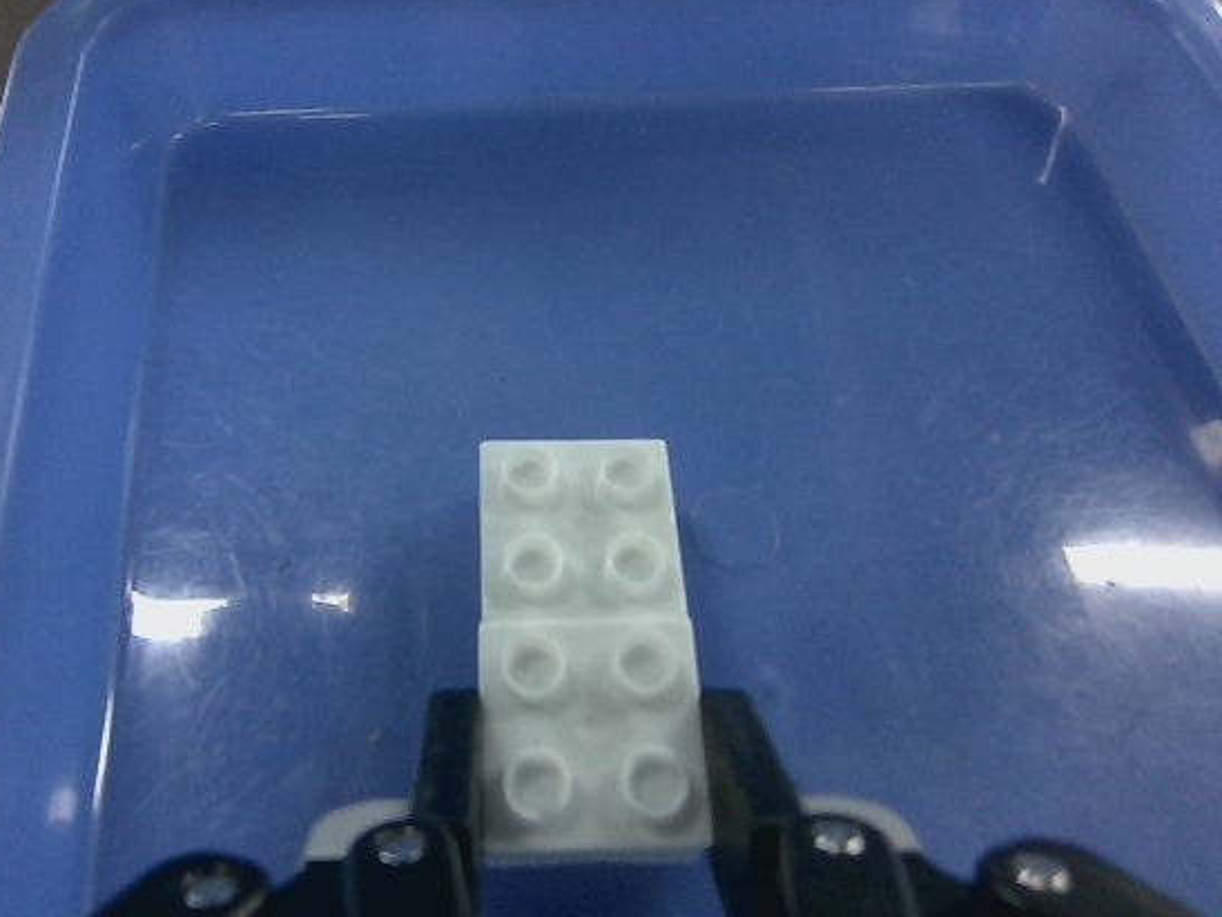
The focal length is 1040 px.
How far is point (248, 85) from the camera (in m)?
0.241
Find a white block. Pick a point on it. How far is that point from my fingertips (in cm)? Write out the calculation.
Where the fingertips would meet: pixel (589, 755), depth ~ 16.0 cm
White block: pixel (594, 773), depth ~ 14.3 cm
Forward = object depth - fingertip depth = 14.3 - 16.0 = -1.7 cm
Right of the fingertips ~ -0.1 cm
Down from the fingertips ~ -0.4 cm
Distance = sqrt(forward**2 + right**2 + down**2) = sqrt((-1.7)**2 + (-0.1)**2 + (-0.4)**2) = 1.7 cm
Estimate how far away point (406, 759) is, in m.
0.167
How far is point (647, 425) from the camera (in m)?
0.204
